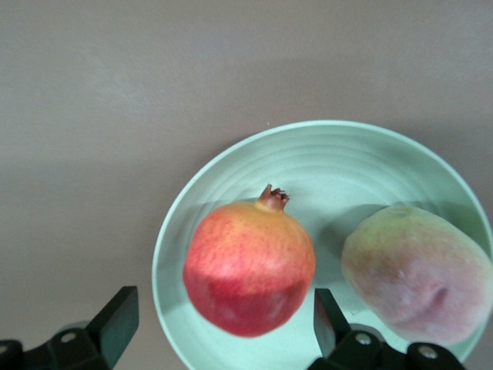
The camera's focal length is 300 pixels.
the pale green plate at (x=370, y=150) / the peach at (x=416, y=272) distance ... 8 cm.
grip width for the pomegranate ... 8 cm.
camera depth of the peach ... 15 cm.
